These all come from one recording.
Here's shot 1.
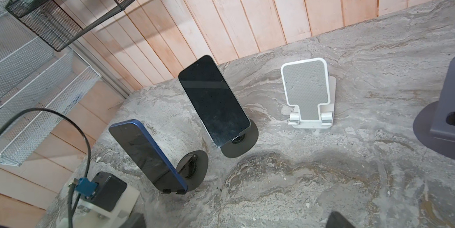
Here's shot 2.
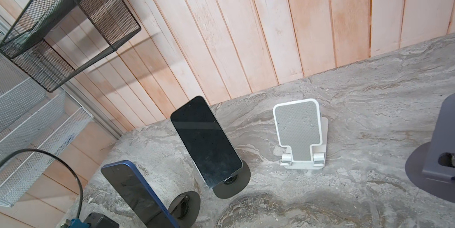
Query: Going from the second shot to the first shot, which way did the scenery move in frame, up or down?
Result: up
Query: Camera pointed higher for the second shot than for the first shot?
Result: yes
